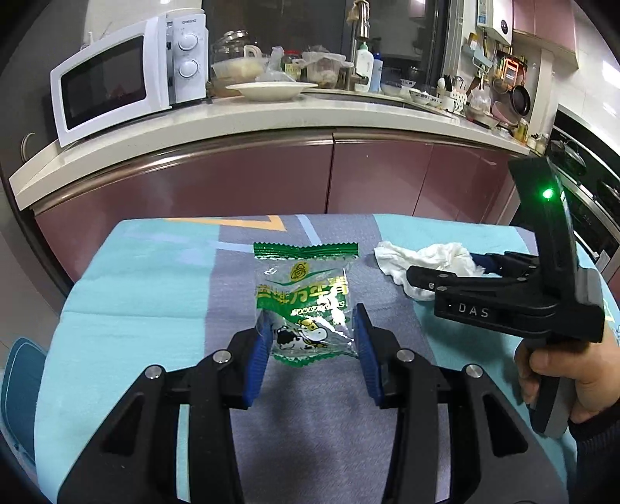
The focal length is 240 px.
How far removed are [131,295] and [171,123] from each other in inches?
12.52

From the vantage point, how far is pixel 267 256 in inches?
5.37

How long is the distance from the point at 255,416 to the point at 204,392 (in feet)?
0.27

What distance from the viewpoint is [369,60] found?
76.2cm

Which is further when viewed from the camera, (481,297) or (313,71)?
(313,71)

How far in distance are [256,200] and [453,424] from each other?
48.5 centimetres

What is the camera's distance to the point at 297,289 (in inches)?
4.57

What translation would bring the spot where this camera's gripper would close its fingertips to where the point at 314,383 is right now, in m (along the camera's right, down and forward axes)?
(0.002, 0.051, 0.008)

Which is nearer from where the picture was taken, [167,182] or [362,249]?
[362,249]

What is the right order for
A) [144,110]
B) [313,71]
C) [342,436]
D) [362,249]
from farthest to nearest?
[313,71] → [144,110] → [362,249] → [342,436]

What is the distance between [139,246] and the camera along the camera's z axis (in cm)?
21.1

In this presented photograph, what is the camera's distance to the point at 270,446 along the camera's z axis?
104mm

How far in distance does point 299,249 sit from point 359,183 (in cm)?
47.7

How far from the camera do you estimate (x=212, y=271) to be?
0.650 feet

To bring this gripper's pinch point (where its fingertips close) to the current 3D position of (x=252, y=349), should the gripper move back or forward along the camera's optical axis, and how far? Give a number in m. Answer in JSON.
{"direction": "back", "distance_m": 0.045}

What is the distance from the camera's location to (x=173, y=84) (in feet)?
1.29

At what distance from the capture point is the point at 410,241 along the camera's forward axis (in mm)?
243

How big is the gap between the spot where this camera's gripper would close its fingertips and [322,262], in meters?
0.03

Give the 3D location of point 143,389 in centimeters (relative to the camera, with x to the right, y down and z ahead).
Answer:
(-5.6, 4.6, 5.4)

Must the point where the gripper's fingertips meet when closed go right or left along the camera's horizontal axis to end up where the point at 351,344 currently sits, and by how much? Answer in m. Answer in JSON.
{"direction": "right", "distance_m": 0.019}

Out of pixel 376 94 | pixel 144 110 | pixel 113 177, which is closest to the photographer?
pixel 113 177

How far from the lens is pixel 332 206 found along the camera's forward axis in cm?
58.2

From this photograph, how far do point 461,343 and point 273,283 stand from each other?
162 mm

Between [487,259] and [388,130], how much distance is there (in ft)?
1.40

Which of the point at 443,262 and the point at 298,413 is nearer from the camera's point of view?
the point at 298,413

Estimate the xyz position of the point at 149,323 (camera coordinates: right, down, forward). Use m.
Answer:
(-0.130, 0.058, 0.153)

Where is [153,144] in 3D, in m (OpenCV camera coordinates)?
(-0.270, -0.183, 0.312)
